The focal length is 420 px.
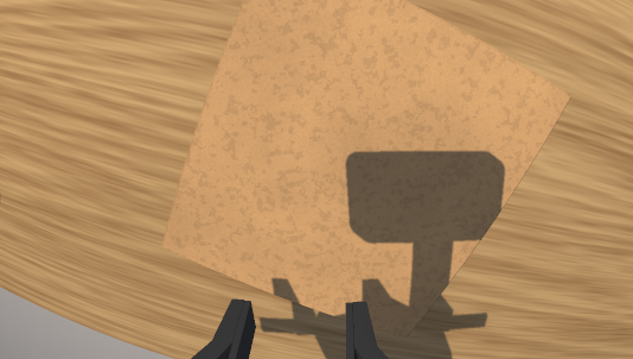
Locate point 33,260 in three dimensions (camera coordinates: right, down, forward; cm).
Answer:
(-21.1, 6.5, 26.0)

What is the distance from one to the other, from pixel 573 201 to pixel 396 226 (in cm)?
12.6

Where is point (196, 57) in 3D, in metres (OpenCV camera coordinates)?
(-0.058, -0.056, 0.187)

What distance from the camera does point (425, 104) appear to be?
0.429 feet

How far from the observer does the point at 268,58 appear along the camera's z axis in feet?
0.421

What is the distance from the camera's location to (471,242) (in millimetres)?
153

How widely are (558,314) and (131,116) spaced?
0.292 m

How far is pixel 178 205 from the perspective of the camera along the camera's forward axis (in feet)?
0.511

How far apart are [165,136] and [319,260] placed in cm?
10.5

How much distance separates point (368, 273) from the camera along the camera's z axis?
16.2 centimetres

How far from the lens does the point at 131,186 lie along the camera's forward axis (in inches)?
8.73

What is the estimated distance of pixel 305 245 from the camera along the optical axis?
159 mm

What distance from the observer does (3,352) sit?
57.44 inches

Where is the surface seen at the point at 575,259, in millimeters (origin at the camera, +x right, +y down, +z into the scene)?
(159, 53, 223)

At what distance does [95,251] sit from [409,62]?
229 mm

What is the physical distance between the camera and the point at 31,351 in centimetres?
140.0
